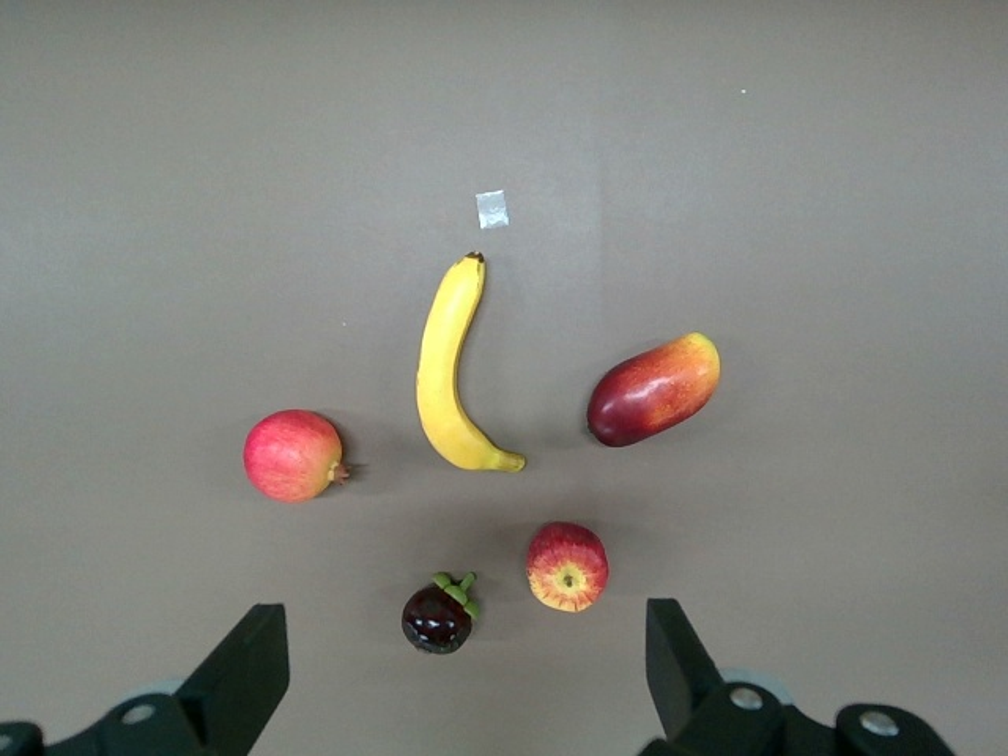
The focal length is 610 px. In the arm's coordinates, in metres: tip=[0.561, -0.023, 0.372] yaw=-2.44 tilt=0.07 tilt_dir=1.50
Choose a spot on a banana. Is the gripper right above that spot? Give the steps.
Banana: at (457, 440)
Going straight down, the gripper lands at: (517, 396)
Error right in the picture ≈ -0.050 m
Error up in the picture ≈ -0.031 m
Picture right, in the arm's axes = (cos(yaw), sin(yaw)) = (cos(-2.44), sin(-2.44)) = (-0.764, -0.645)
Picture up, in the arm's axes = (-sin(yaw), cos(yaw)) = (0.645, -0.764)
Move = error right * picture right + error up * picture up = -0.050 * (-0.764, -0.645) + (-0.031) * (0.645, -0.764) = (0.018, 0.056) m
Goal = tip + move = (0.561, -0.023) + (0.018, 0.056) = (0.579, 0.033) m
Length of the move = sqrt(0.018^2 + 0.056^2) = 0.059 m
Lined up (within 0.02 m)? 0.059 >= 0.02, so no
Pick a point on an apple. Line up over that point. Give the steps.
Apple: at (564, 566)
Going straight down, the gripper lands at: (517, 396)
Error right in the picture ≈ 0.037 m
Error up in the picture ≈ -0.132 m
Picture right, in the arm's axes = (cos(yaw), sin(yaw)) = (cos(-2.44), sin(-2.44)) = (-0.764, -0.645)
Picture up, in the arm's axes = (-sin(yaw), cos(yaw)) = (0.645, -0.764)
Move = error right * picture right + error up * picture up = 0.037 * (-0.764, -0.645) + (-0.132) * (0.645, -0.764) = (-0.113, 0.077) m
Goal = tip + move = (0.561, -0.023) + (-0.113, 0.077) = (0.448, 0.054) m
Length of the move = sqrt((-0.113)^2 + 0.077^2) = 0.137 m
Already lined up (within 0.02 m)? 0.137 >= 0.02, so no
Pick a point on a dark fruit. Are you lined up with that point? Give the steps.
Dark fruit: at (438, 613)
Going straight down, the gripper lands at: (517, 396)
Error right in the picture ≈ -0.070 m
Error up in the picture ≈ -0.177 m
Picture right, in the arm's axes = (cos(yaw), sin(yaw)) = (cos(-2.44), sin(-2.44)) = (-0.764, -0.645)
Picture up, in the arm's axes = (-sin(yaw), cos(yaw)) = (0.645, -0.764)
Move = error right * picture right + error up * picture up = -0.070 * (-0.764, -0.645) + (-0.177) * (0.645, -0.764) = (-0.061, 0.180) m
Goal = tip + move = (0.561, -0.023) + (-0.061, 0.180) = (0.500, 0.157) m
Length of the move = sqrt((-0.061)^2 + 0.180^2) = 0.190 m
Lined up (within 0.02 m)? 0.190 >= 0.02, so no
